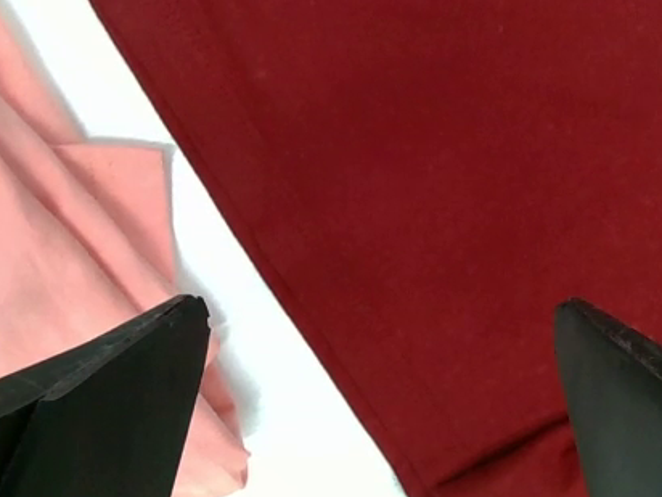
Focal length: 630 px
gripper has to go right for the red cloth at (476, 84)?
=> Yep
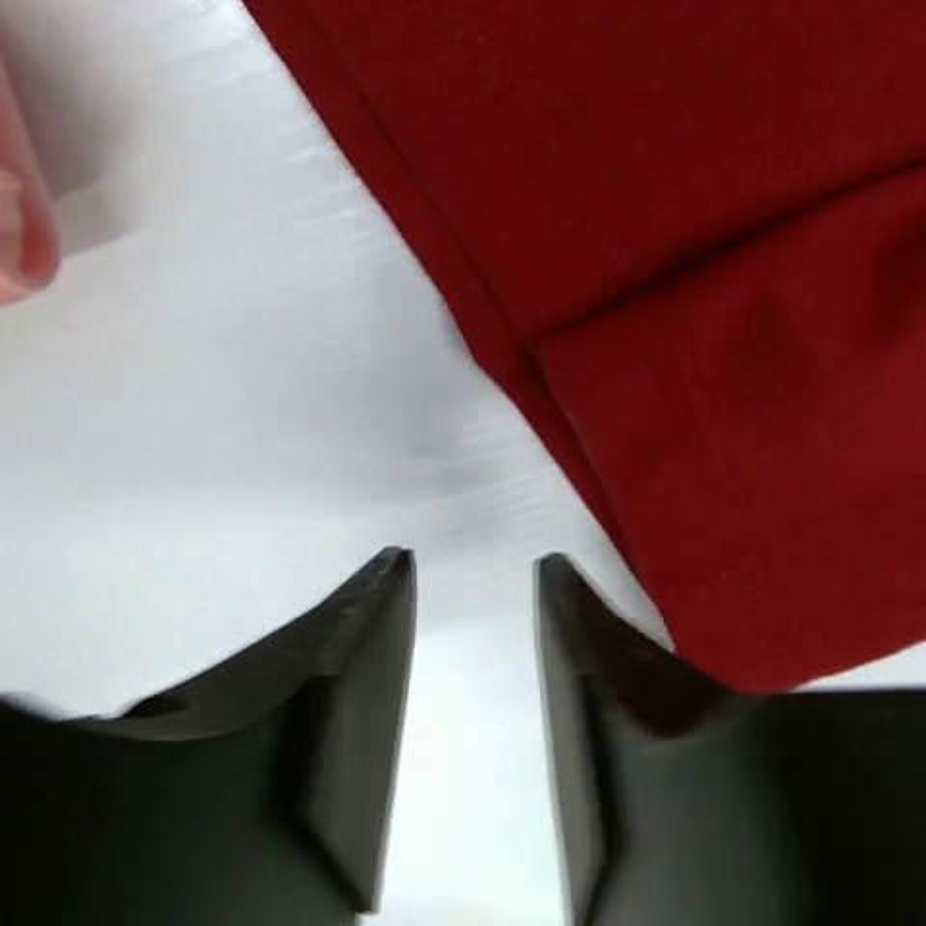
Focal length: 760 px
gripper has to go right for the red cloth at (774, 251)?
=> Yep
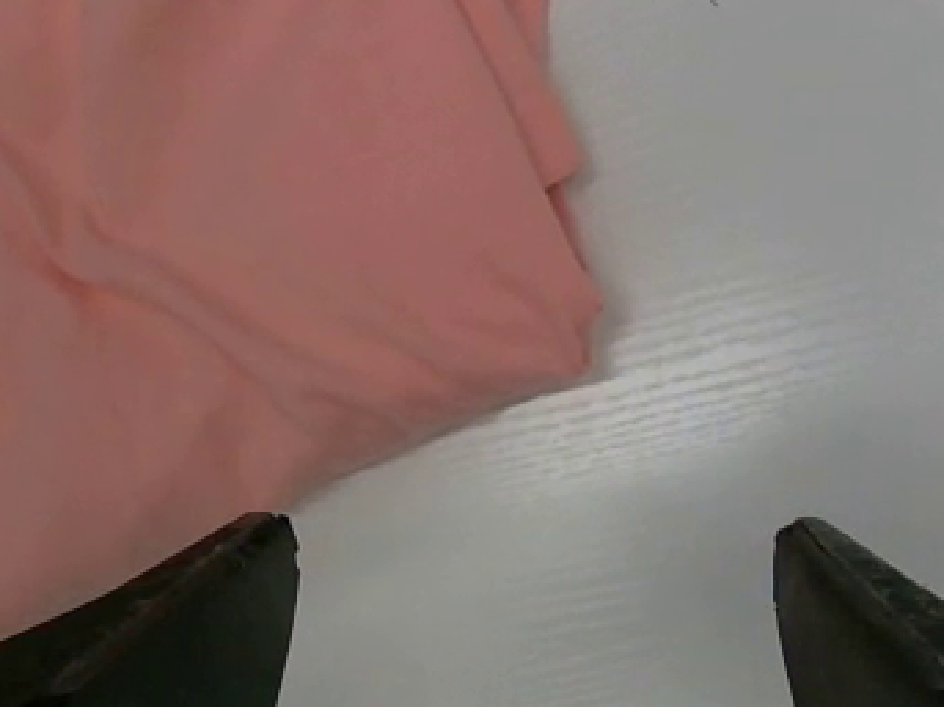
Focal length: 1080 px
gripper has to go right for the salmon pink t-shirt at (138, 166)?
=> Nope
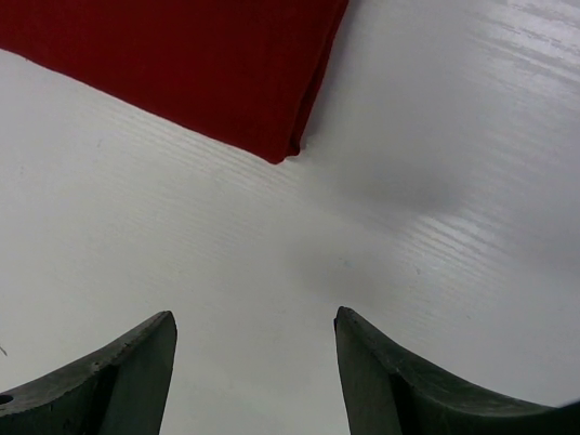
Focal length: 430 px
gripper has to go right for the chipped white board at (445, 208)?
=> Yep
